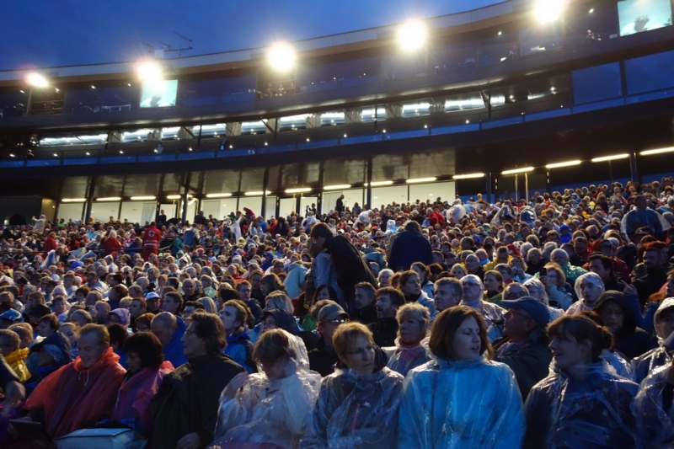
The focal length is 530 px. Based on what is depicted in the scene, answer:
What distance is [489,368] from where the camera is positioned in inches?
126

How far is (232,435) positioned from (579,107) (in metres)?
21.0

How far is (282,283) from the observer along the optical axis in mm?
9031

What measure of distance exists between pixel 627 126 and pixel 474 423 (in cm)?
2043

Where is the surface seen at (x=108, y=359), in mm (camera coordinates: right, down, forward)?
(-2151, 1268, 5012)

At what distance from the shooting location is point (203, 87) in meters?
30.5

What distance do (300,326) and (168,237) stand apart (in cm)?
1556

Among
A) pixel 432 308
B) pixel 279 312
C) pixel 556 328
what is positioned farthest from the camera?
pixel 432 308

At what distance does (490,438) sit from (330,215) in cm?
1874

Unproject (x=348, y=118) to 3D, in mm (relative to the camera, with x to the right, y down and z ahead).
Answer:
(568, -5297, 26594)

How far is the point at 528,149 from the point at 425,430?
2113cm

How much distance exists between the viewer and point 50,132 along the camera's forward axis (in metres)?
30.9

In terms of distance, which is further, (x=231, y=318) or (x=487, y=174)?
(x=487, y=174)

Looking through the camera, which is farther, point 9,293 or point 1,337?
point 9,293

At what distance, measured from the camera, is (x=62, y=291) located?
36.8ft

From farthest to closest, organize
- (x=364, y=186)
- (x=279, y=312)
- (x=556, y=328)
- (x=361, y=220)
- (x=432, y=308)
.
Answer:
1. (x=364, y=186)
2. (x=361, y=220)
3. (x=432, y=308)
4. (x=279, y=312)
5. (x=556, y=328)

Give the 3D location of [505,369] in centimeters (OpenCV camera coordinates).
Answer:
(102, 88, 322)

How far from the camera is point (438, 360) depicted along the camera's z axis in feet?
10.8

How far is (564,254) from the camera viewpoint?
7777mm

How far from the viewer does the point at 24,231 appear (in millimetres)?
23875

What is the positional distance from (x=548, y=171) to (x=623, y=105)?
4.57 metres

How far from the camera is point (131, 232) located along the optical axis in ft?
74.7

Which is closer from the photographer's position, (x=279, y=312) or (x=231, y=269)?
(x=279, y=312)
